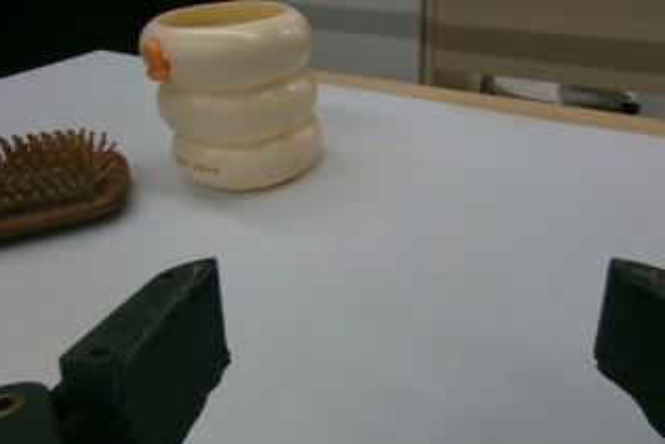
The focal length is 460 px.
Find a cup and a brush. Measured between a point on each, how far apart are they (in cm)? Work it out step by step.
Cup: pixel (236, 95), depth ~ 26.1 cm
Brush: pixel (19, 194), depth ~ 26.5 cm
Offset across the image ~ 14.0 cm
Depth offset = 26.5 - 26.1 = 0.4 cm
Total distance = sqrt(offset across the image**2 + depth offset**2) = sqrt(14.0**2 + 0.4**2) = 14.0 cm
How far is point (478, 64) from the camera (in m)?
1.41
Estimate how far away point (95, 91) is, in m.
0.48
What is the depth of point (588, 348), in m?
0.19
